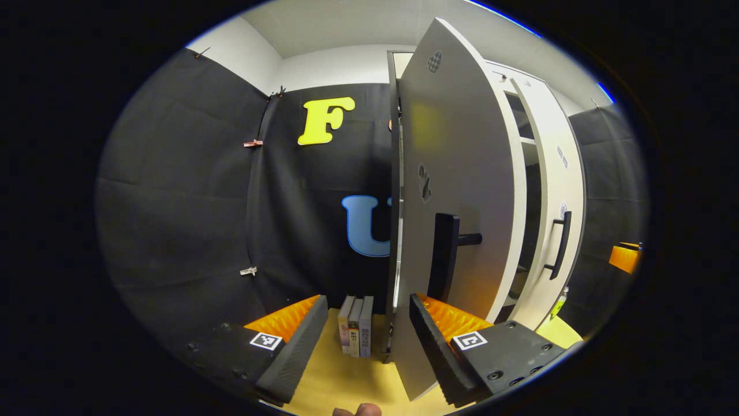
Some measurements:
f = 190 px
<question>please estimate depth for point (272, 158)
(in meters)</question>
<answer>Around 0.821 m</answer>
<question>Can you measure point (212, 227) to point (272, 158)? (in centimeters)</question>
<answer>Around 49.5 cm</answer>
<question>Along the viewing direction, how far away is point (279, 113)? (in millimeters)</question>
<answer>Around 826 mm</answer>
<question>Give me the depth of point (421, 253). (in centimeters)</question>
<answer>Around 26.4 cm</answer>
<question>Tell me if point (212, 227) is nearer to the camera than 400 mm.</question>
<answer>No</answer>
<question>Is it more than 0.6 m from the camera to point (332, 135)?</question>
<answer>Yes</answer>
